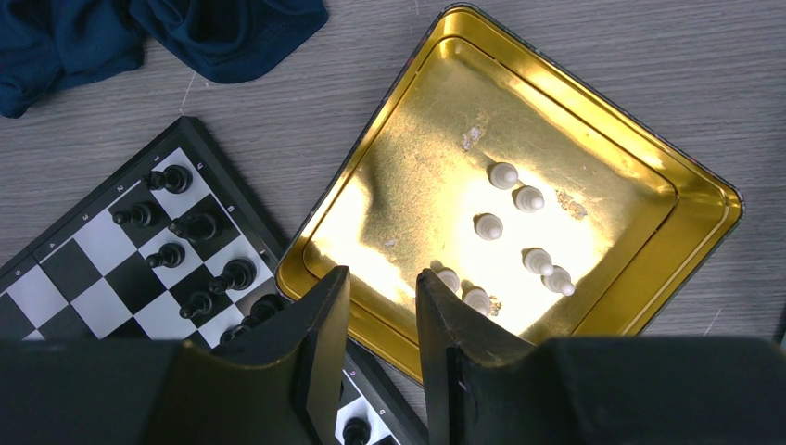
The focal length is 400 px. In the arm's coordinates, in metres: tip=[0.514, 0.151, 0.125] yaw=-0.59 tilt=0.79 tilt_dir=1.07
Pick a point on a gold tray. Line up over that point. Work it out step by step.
Gold tray: pixel (484, 106)
Going straight down, the gripper lands at: (397, 242)
Gap right in the image ≈ 0.051 m
Gap up in the image ≈ 0.082 m
Image right, in the arm's axes = (cos(yaw), sin(yaw)) = (cos(-0.59), sin(-0.59)) = (0.831, -0.556)
Image up, in the arm's axes = (-sin(yaw), cos(yaw)) = (0.556, 0.831)
Move = gap right · image right + gap up · image up = 0.051 · (0.831, -0.556) + 0.082 · (0.556, 0.831) = (0.088, 0.040) m
Goal = tip + move = (0.514, 0.151) + (0.088, 0.040) = (0.602, 0.191) m
Distance to move = √(0.088² + 0.040²) = 0.097 m
Already lined up (within 0.02 m)? 0.097 ≥ 0.02, so no
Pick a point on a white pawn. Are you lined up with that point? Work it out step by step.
White pawn: pixel (503, 175)
Going straight down, the gripper lands at: (397, 242)
Gap right in the image ≈ 0.063 m
Gap up in the image ≈ 0.041 m
Image right, in the arm's axes = (cos(yaw), sin(yaw)) = (cos(-0.59), sin(-0.59)) = (0.831, -0.556)
Image up, in the arm's axes = (-sin(yaw), cos(yaw)) = (0.556, 0.831)
Move = gap right · image right + gap up · image up = 0.063 · (0.831, -0.556) + 0.041 · (0.556, 0.831) = (0.075, -0.001) m
Goal = tip + move = (0.514, 0.151) + (0.075, -0.001) = (0.589, 0.150) m
Distance to move = √(0.075² + (-0.001)²) = 0.075 m
Lined up (within 0.02 m)? 0.075 ≥ 0.02, so no
